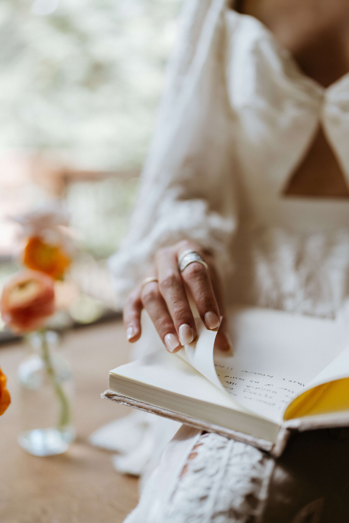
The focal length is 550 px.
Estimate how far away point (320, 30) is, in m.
0.60
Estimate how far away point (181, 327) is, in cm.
41.1
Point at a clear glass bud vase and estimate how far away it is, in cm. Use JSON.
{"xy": [45, 397], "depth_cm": 59.9}
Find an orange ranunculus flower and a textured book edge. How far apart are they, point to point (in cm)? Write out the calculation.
Orange ranunculus flower: pixel (45, 258), depth: about 57.9 cm
Textured book edge: pixel (189, 421), depth: about 37.7 cm
Offset across the image: about 18.3 cm
Depth offset = 57.9 - 37.7 = 20.2 cm
Total distance = sqrt(offset across the image^2 + depth offset^2) = sqrt(18.3^2 + 20.2^2) = 27.3 cm
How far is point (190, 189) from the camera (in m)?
0.61
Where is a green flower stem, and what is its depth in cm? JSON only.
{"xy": [55, 383], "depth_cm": 59.3}
